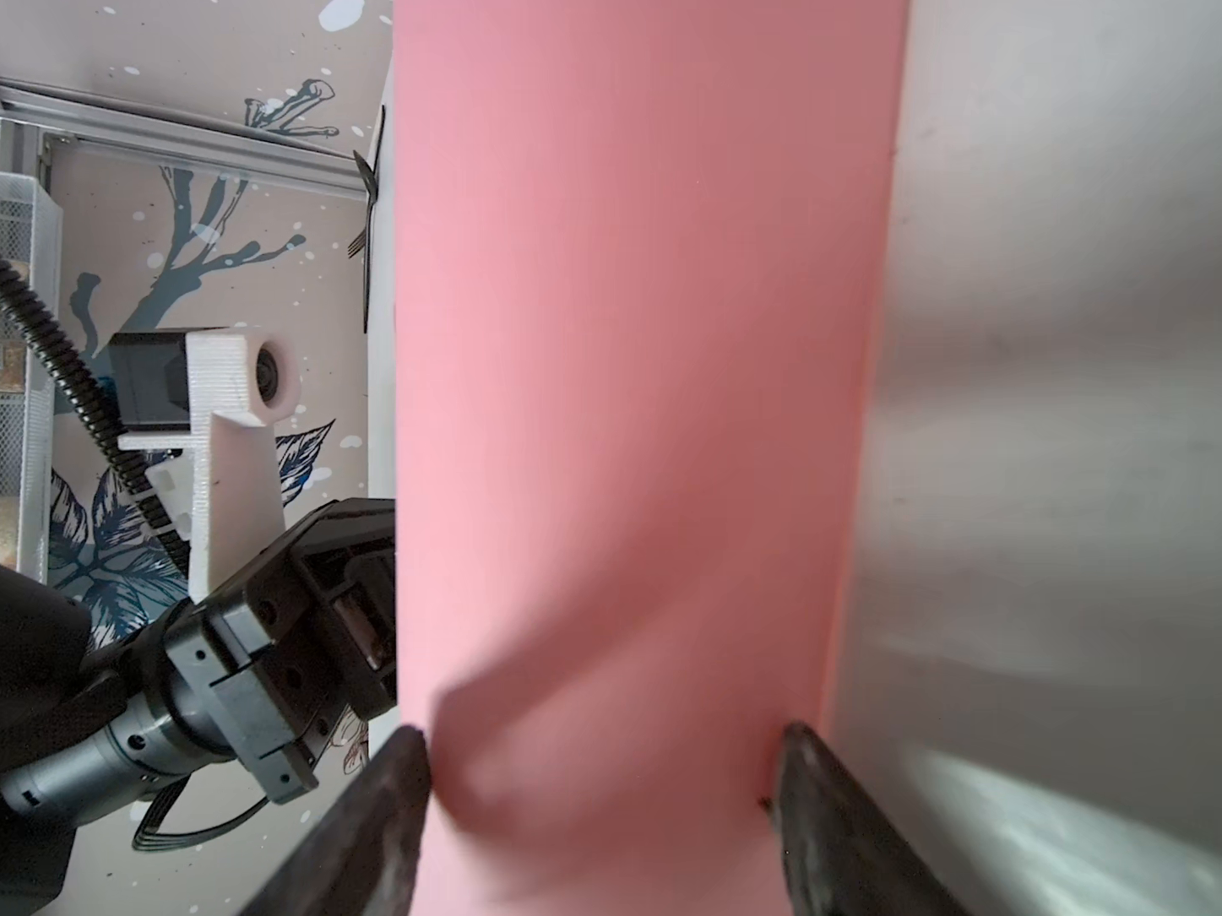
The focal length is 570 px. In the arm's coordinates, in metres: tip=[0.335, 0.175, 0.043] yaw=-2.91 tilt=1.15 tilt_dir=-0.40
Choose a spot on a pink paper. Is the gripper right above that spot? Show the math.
Pink paper: at (645, 87)
Where the gripper would land: (625, 757)
Error right in the picture ~ 0.030 m
Error up in the picture ~ 0.087 m
Picture right, in the arm's axes = (cos(yaw), sin(yaw)) = (cos(-2.91), sin(-2.91)) = (-0.973, -0.230)
Picture up, in the arm's axes = (-sin(yaw), cos(yaw)) = (0.230, -0.973)
Move = error right * picture right + error up * picture up = 0.030 * (-0.973, -0.230) + 0.087 * (0.230, -0.973) = (-0.009, -0.092) m
Target = tip + move = (0.335, 0.175) + (-0.009, -0.092) = (0.326, 0.083) m
Length of the move = sqrt((-0.009)**2 + (-0.092)**2) = 0.092 m
Lined up (within 0.02 m)? 0.092 >= 0.02, so no
